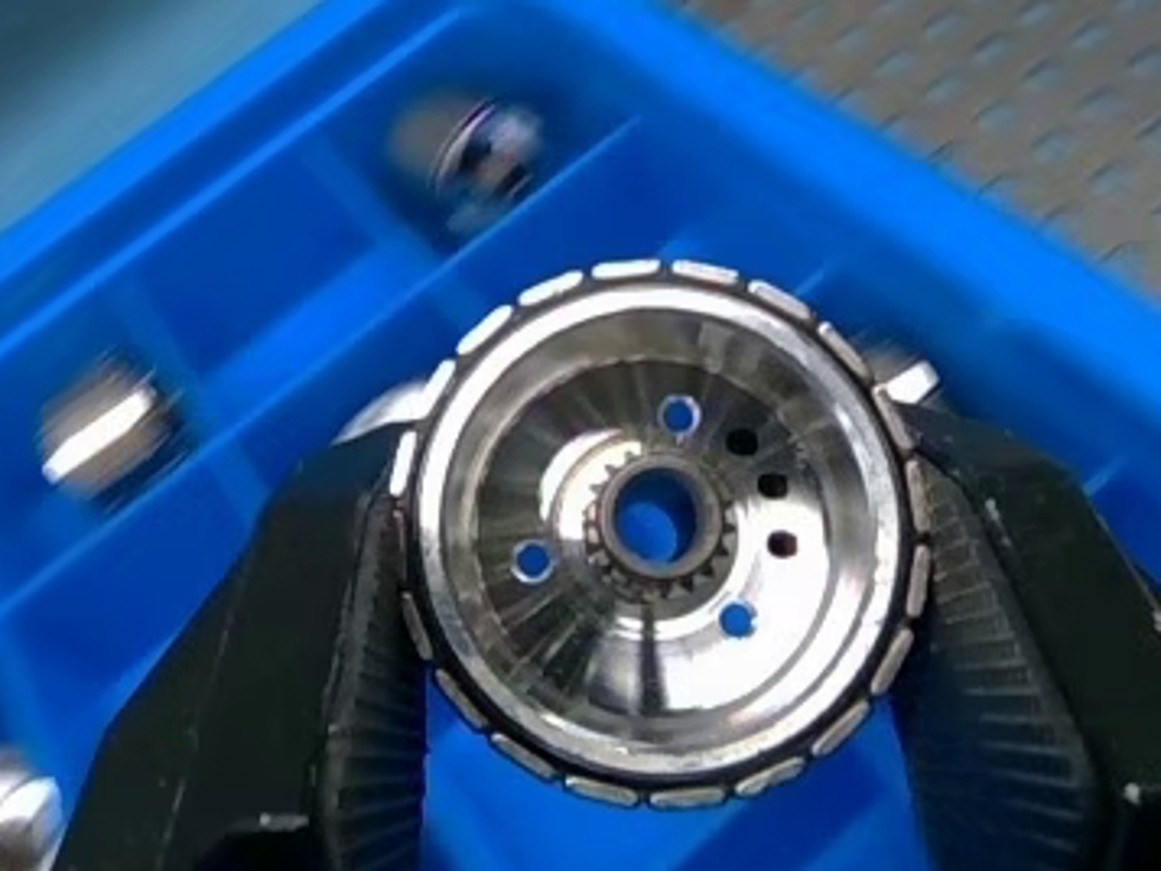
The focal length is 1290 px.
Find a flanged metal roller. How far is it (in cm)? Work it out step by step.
Pixel: (652, 469)
Opposite edges: (606, 264), (710, 800)
Apparent span = sqrt((710 - 606)**2 + (800 - 264)**2) = 546 px
Physical span ~ 3.8 cm
Depth = focal length * physical span / apparent span = 1290 * 3.8 / 546 = 9.0 cm
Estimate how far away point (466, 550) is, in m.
0.090
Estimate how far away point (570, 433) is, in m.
0.096
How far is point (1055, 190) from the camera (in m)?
0.308
